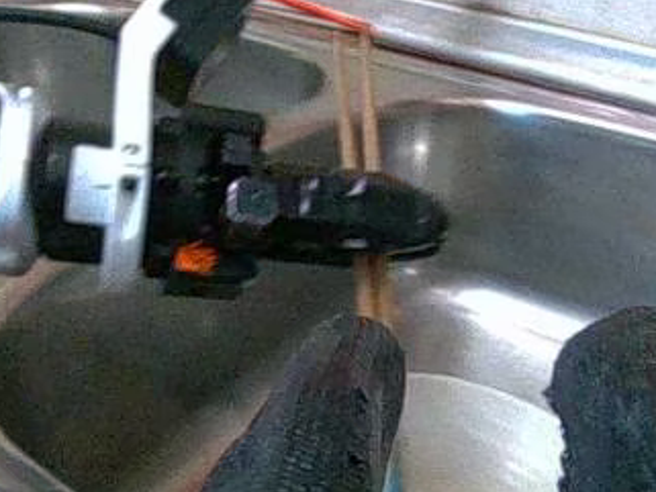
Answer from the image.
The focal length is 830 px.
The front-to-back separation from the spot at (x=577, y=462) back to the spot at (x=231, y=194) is 0.194m.
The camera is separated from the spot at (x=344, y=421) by 0.076m.
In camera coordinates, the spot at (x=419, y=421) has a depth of 0.492m.
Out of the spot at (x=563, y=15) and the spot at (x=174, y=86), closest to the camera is the spot at (x=174, y=86).
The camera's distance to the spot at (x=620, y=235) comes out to 0.496m.
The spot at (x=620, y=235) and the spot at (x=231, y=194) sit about 0.301m from each other.
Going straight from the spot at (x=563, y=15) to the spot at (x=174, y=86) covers 0.356m.
